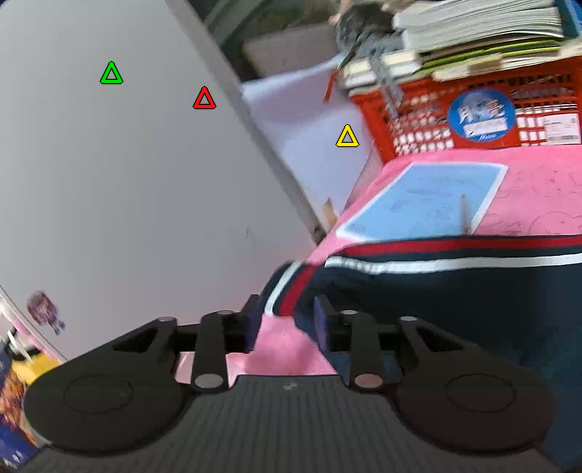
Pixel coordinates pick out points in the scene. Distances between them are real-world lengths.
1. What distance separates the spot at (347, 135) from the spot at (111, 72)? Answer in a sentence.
My estimate is 328 mm.
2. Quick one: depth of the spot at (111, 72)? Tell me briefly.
Approximately 186 mm.
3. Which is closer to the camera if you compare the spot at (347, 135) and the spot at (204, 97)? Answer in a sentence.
I'd say the spot at (204, 97).
